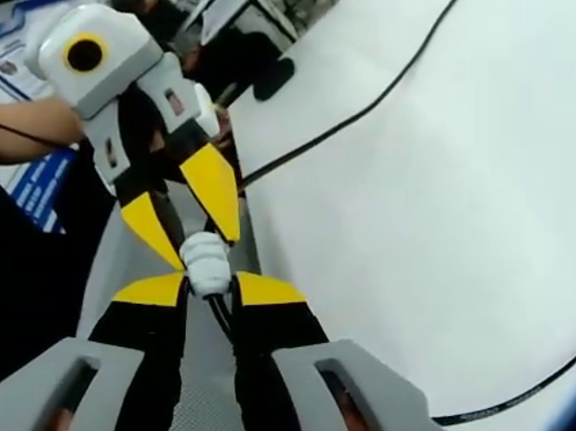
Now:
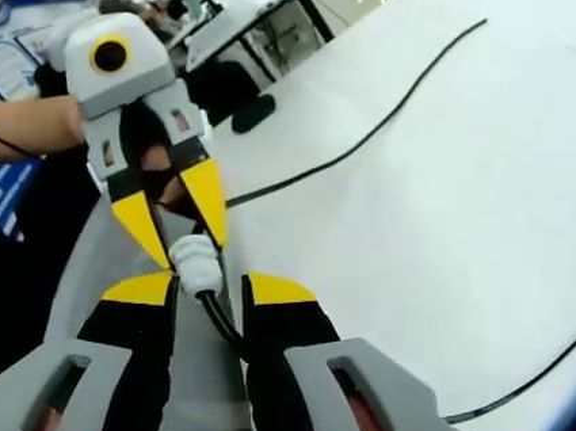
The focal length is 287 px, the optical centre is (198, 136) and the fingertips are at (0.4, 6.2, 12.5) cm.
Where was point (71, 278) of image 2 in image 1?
[100, 271]
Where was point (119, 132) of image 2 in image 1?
[119, 126]
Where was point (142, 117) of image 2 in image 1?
[140, 104]
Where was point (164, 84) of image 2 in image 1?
[150, 66]
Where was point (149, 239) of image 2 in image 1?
[158, 240]
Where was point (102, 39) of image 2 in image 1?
[73, 40]
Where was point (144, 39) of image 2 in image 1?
[120, 30]
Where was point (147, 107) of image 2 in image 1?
[142, 93]
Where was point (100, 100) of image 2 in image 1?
[91, 100]
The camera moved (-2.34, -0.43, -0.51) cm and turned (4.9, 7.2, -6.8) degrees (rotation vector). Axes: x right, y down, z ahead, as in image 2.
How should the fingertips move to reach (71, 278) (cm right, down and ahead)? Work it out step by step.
In image 1: (100, 271)
Lens distortion: too large to triangulate
Depth ≈ 26.1 cm
Right of the camera ≈ -13.7 cm
Down from the camera ≈ 15.4 cm
Offset = (right, down, depth) − fingertips = (-13.7, 15.4, 26.1) − (0.4, 6.2, 12.5) = (-14.1, 9.2, 13.6) cm
Would closing now pinch that exact spot? no
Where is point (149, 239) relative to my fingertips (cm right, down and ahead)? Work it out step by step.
In image 1: (158, 240)
Lens distortion: small
Corrected for the turn = (158, 240) rotated by (-4.9, -7.2, 6.8) degrees = (104, 264)
Disparity in x = 104 − 149 = -45 px
Pixels from centre = 104 − 198 = -94 px
Depth = (focal length × move right − pixels from centre × move ahead) ÷ disparity = (287 × (-2.34) − (-94) × (-0.51)) ÷ (-45) = (-671.58 − 47.94) ÷ (-45) = -719.52 ÷ (-45) = 16.0 cm
Right of the camera ≈ -2.9 cm
Down from the camera ≈ 6.1 cm
Offset = (right, down, depth) − fingertips = (-2.9, 6.1, 16.0) − (0.4, 6.2, 12.5) = (-3.3, -0.1, 3.5) cm
Would closing now pinch that exact spot? no
